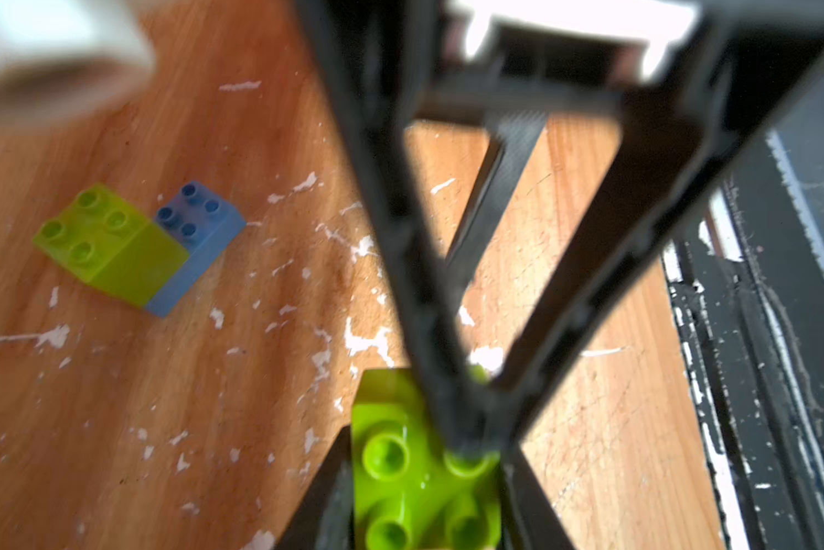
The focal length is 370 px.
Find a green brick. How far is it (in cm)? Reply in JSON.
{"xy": [426, 496], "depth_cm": 8.2}
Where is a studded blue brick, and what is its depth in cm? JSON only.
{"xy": [198, 217], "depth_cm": 20.1}
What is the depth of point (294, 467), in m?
0.177
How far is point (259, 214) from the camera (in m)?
0.226
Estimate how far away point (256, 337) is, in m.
0.198
